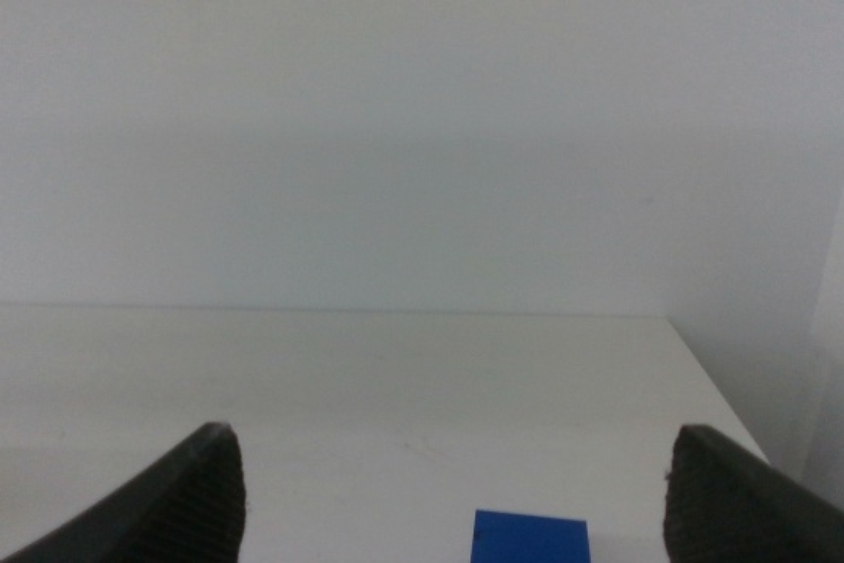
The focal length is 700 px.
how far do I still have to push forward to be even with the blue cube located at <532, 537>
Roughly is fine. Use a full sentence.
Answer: The along-axis distance from the fingertips to the blue cube located at <532, 537> works out to 0.17m.
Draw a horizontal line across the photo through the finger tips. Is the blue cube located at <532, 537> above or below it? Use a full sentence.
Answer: The blue cube located at <532, 537> appears below the finger tips in the photo.
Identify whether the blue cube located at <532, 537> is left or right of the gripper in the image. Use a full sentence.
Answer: Relative to the end effector, the blue cube located at <532, 537> falls on the right.
